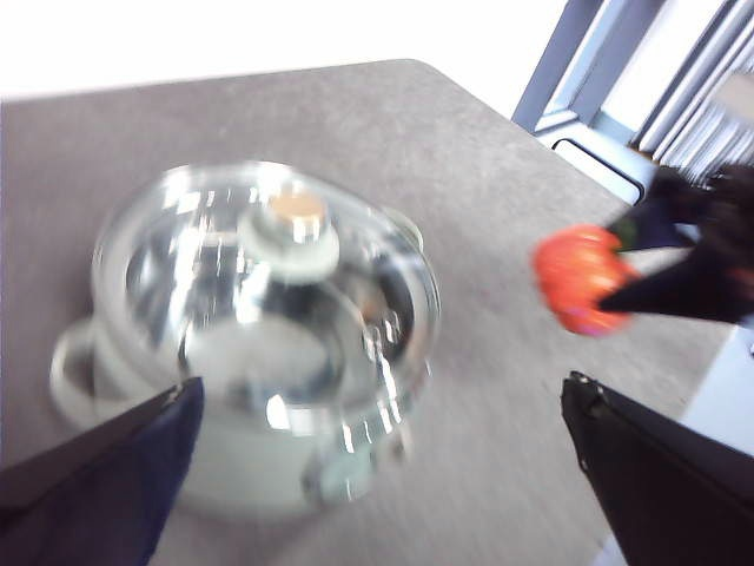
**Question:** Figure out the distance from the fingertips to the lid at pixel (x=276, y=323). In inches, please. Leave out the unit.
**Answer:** 15.6

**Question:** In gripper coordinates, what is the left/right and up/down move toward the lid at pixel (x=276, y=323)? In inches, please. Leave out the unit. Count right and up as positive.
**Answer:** [-4.1, -5.7]

